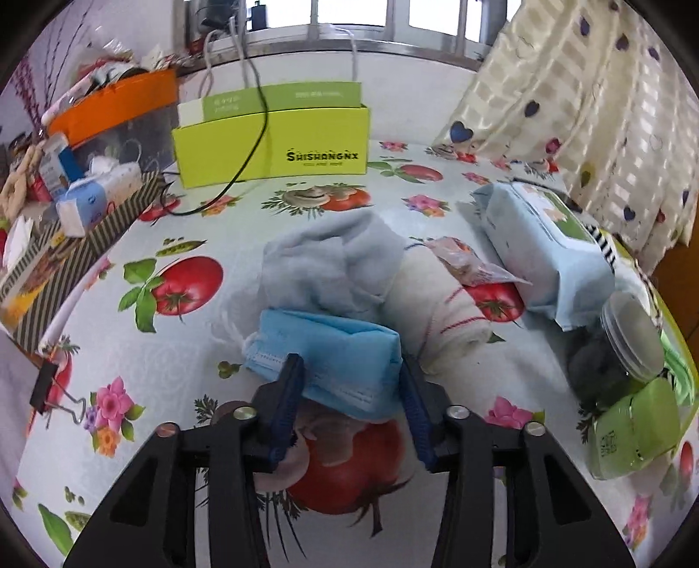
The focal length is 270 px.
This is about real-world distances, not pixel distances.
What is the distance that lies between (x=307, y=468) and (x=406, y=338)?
8.2cm

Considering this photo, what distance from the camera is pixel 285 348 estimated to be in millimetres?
127

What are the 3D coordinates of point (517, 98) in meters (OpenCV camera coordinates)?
(0.325, -0.373, 0.334)

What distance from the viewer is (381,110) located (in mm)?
429

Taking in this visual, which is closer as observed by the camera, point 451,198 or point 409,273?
point 409,273

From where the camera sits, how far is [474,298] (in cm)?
19.0

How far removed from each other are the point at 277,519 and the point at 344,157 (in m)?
0.37

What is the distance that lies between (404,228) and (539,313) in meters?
0.15

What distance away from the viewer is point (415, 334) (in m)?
0.13

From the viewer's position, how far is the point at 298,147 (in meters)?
0.31

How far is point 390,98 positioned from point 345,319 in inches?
19.21

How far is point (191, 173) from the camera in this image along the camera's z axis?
0.31 m

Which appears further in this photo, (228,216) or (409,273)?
(228,216)

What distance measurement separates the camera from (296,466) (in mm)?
109

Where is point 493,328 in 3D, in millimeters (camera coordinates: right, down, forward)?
(104, 25, 170)

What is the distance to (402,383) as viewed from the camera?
4.08 inches

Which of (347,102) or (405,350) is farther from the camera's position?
(347,102)
